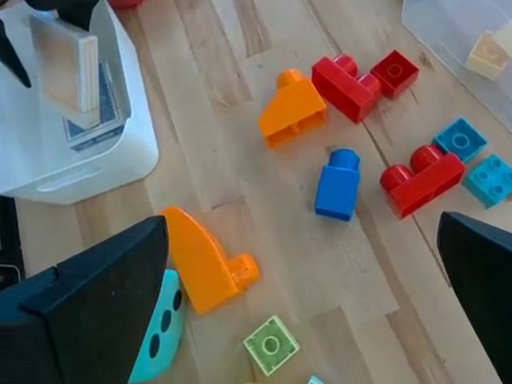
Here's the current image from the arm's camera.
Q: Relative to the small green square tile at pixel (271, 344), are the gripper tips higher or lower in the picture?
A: higher
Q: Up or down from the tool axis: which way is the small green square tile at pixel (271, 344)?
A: down
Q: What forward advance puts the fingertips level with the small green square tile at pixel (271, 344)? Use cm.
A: 14.1 centimeters
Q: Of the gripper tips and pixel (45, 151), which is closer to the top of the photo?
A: pixel (45, 151)
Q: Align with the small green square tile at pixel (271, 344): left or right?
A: left
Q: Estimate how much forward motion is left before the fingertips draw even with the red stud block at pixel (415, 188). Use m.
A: 0.192 meters
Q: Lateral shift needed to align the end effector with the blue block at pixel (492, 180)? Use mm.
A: right 170 millimeters
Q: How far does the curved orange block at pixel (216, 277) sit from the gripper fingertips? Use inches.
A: 8.9 inches
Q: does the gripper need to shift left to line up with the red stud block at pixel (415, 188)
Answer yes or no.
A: no
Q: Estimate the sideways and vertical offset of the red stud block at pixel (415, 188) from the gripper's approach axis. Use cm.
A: right 10.3 centimeters; down 6.7 centimeters
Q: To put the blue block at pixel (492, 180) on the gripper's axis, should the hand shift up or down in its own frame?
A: down
